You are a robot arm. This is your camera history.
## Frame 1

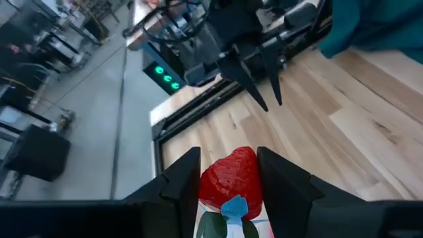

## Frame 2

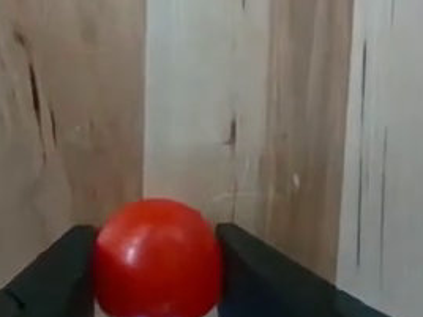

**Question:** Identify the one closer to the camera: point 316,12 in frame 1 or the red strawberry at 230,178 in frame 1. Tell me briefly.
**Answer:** the red strawberry at 230,178 in frame 1

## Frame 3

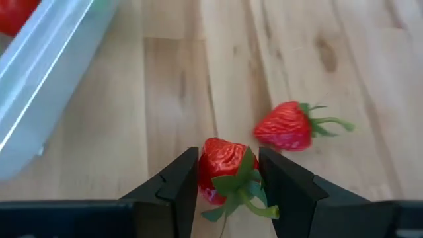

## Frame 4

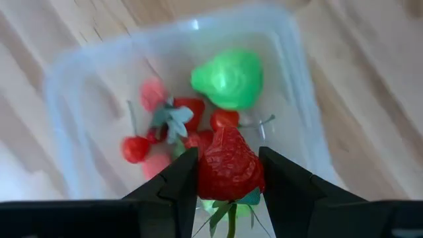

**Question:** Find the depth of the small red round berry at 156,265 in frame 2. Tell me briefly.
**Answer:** Estimated at 0.3 feet.

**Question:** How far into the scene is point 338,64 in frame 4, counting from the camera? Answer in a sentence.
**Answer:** That's 0.7 feet.

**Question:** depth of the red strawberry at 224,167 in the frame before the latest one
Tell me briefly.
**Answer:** 0.3 feet, roughly.

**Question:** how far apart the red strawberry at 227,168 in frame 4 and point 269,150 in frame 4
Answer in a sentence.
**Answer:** The distance is about 0.1 feet.

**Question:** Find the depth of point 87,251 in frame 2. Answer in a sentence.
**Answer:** It's about 0.3 feet away.

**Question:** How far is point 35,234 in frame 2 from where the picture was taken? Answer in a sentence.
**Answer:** That's 0.3 feet.

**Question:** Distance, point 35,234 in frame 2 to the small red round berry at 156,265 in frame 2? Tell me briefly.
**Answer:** 0.1 feet or so.

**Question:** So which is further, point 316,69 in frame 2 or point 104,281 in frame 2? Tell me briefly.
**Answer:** Farther: point 316,69 in frame 2

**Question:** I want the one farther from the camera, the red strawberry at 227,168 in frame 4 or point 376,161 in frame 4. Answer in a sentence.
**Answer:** The more distant is point 376,161 in frame 4.

